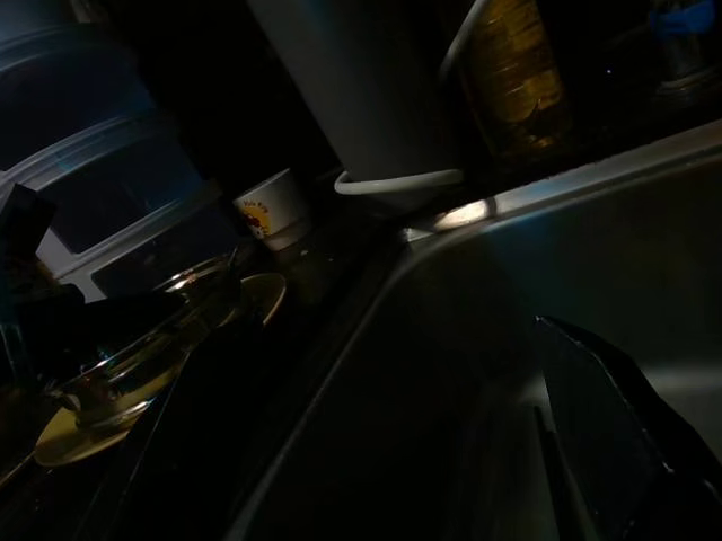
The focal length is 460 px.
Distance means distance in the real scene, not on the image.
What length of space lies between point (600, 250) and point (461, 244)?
0.111 meters

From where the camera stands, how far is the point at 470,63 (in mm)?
406

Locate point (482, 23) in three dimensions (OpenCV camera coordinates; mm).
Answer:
(100, -195, 375)

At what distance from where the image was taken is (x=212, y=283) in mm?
314

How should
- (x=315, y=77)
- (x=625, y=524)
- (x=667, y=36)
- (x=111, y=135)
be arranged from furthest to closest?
1. (x=111, y=135)
2. (x=315, y=77)
3. (x=667, y=36)
4. (x=625, y=524)

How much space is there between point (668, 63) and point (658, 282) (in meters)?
0.166

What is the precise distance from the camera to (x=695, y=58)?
33.0 centimetres

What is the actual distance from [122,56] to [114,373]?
0.421 meters

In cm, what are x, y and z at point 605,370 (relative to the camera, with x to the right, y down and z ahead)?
(4.2, 1.9, 7.8)

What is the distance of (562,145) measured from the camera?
0.383 meters

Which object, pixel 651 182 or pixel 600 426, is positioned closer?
pixel 600 426

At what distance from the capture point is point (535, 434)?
0.403m

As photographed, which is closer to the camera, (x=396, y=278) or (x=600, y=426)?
(x=600, y=426)

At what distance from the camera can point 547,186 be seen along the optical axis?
14.81 inches

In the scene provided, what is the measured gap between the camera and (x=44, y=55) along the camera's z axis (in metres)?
0.447

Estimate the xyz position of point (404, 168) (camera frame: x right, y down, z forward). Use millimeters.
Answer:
(39, -82, 408)

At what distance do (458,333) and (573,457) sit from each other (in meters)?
0.315

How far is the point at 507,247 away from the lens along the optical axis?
0.391 metres

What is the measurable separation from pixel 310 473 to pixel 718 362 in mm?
328

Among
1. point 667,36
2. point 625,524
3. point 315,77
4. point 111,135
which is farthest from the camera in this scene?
point 111,135

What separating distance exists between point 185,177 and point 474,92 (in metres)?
0.387

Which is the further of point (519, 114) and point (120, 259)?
point (120, 259)

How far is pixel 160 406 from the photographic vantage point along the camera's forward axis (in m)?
0.073
